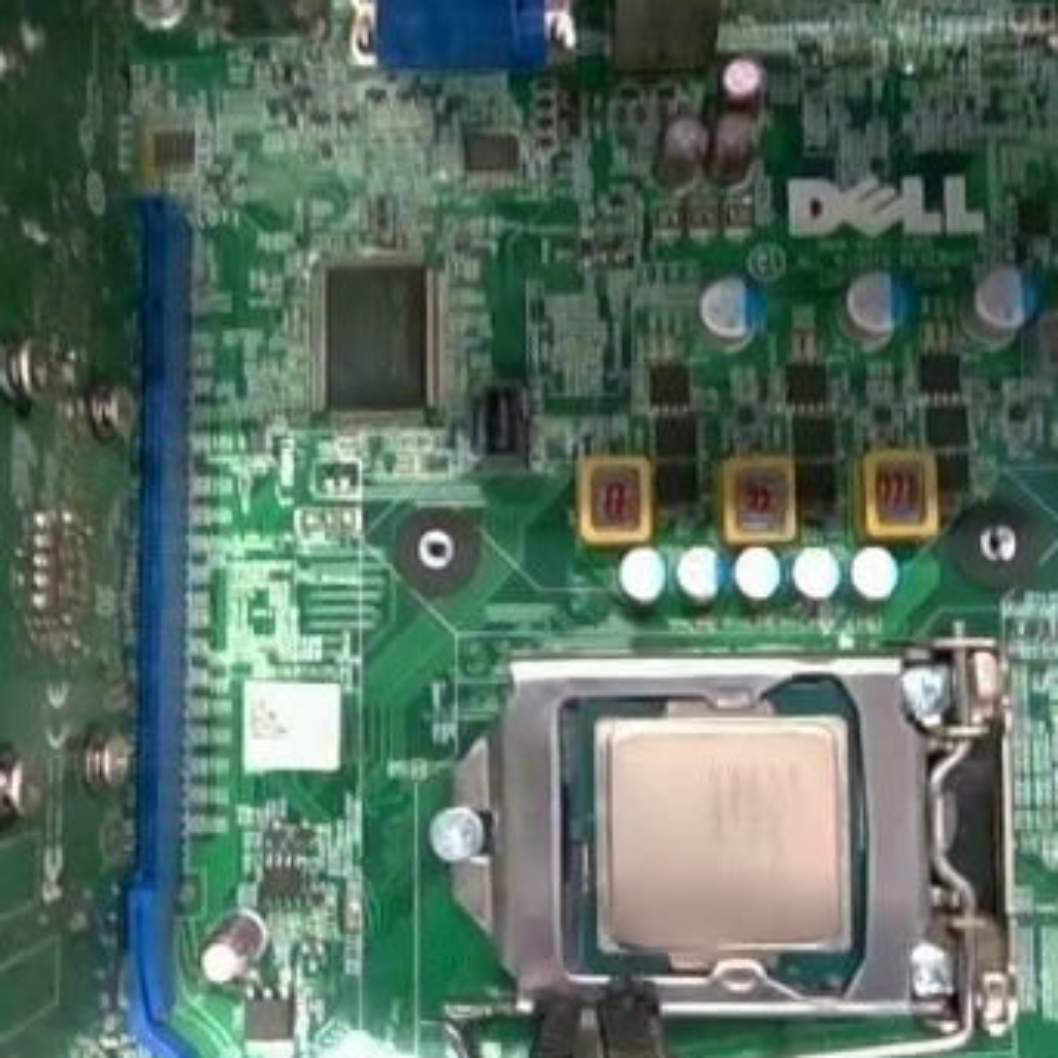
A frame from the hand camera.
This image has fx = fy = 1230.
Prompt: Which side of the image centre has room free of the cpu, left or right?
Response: Left.

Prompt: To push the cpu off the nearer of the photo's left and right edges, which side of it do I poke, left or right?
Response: Left.

